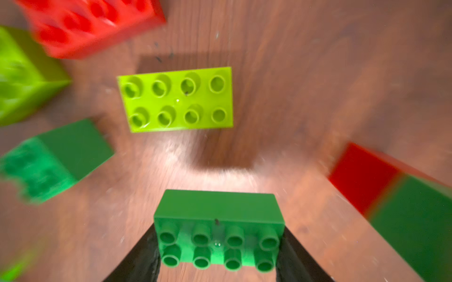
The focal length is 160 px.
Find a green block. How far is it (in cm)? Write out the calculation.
Position in the image: (184, 99)
Endpoints: (124, 104), (232, 97)
Size in the image = sqrt((232 - 124)^2 + (104 - 97)^2) = 108 px
True size ≈ 6.3 cm
Distance from the camera = focal length * true size / size in the image = 160 * 6.3 / 108 = 9.3 cm
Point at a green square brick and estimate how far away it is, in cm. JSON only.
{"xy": [54, 159], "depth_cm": 8.9}
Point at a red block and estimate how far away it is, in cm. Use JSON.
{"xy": [76, 27], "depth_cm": 8.5}
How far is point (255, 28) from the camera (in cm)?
9.5
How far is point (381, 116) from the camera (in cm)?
11.3
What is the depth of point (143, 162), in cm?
12.7
